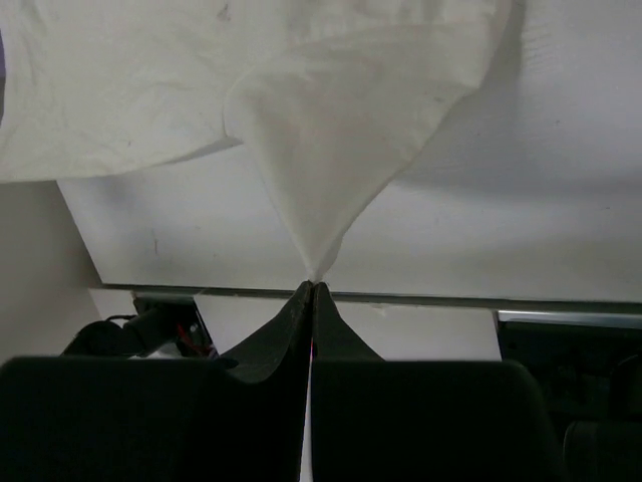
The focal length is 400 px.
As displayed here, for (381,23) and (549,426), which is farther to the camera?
(381,23)

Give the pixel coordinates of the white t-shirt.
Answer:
[331,152]

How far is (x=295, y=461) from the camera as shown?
0.074m

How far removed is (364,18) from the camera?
264 mm

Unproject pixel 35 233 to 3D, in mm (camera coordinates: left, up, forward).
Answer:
(558, 9, 738)

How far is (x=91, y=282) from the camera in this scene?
2.667ft

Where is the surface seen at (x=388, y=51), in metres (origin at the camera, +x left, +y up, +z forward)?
(-0.039, 0.123, 0.258)

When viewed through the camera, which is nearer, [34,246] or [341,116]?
[341,116]

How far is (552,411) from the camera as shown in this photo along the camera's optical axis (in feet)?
0.955

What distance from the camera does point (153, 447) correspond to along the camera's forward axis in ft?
0.097

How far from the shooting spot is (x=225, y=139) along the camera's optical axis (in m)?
0.385

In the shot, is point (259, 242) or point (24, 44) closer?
point (259, 242)

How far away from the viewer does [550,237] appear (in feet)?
0.850

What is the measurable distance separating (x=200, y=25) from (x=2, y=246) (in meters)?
0.617

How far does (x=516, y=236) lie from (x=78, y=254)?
828mm

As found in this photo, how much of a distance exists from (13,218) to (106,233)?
0.679ft

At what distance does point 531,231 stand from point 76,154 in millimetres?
517

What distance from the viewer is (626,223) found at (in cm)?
23.1
